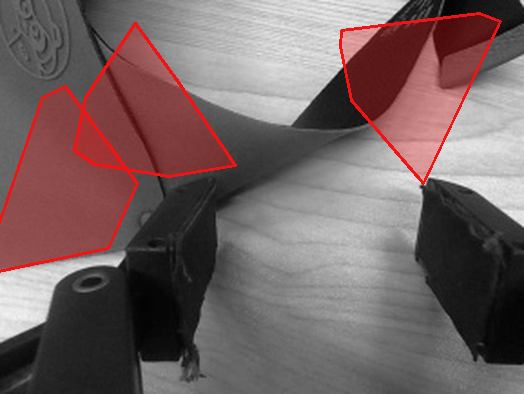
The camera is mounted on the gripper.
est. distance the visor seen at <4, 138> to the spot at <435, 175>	12.2 cm
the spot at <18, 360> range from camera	6.3 cm
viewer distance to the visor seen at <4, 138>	10.5 cm
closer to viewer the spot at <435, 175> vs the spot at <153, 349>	The spot at <153, 349>
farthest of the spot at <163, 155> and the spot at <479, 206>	The spot at <163, 155>
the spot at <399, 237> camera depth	11.1 cm
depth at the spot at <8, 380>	6.2 cm
